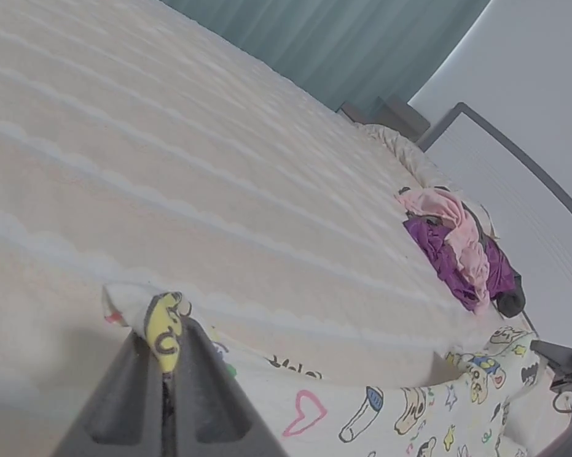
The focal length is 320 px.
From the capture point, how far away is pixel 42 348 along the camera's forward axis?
0.367 ft

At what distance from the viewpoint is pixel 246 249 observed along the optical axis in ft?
0.90

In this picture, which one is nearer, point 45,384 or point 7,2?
point 45,384

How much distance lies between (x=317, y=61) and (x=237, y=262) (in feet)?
5.18

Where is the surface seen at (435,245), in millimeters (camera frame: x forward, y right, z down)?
(735, 333, 45)

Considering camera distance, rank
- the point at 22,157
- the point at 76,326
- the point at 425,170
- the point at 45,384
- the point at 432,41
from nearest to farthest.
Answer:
the point at 45,384 → the point at 76,326 → the point at 22,157 → the point at 425,170 → the point at 432,41

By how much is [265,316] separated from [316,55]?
159.1 cm

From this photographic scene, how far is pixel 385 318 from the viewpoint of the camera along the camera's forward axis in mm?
384

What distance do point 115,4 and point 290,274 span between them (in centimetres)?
63.9

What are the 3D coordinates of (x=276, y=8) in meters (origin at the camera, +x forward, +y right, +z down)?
(1.253, 0.019, -0.972)

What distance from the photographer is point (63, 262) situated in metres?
0.14

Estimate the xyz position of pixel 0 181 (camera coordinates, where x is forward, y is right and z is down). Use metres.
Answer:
(0.132, -0.160, -0.020)

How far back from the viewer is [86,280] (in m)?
0.15

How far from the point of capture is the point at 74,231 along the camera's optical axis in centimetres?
15.7

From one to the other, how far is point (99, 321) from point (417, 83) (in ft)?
7.36

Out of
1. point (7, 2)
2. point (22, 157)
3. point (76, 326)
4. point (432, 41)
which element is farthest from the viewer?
point (432, 41)

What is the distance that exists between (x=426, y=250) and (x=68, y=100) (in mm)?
725

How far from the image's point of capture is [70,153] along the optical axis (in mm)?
186

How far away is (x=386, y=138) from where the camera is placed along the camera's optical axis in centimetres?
151.4

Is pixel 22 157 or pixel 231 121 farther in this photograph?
pixel 231 121

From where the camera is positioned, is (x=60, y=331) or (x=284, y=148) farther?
(x=284, y=148)

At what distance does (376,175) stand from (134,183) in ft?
2.63

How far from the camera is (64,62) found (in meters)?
0.24
